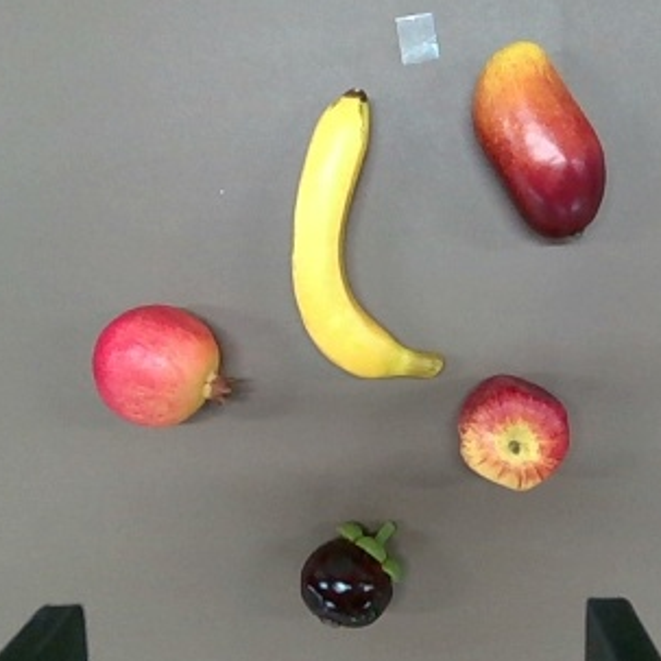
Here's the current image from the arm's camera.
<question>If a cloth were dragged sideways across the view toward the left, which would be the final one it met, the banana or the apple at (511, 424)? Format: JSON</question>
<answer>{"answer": "the banana"}</answer>
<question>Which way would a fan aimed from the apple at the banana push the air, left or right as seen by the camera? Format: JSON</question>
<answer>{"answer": "left"}</answer>
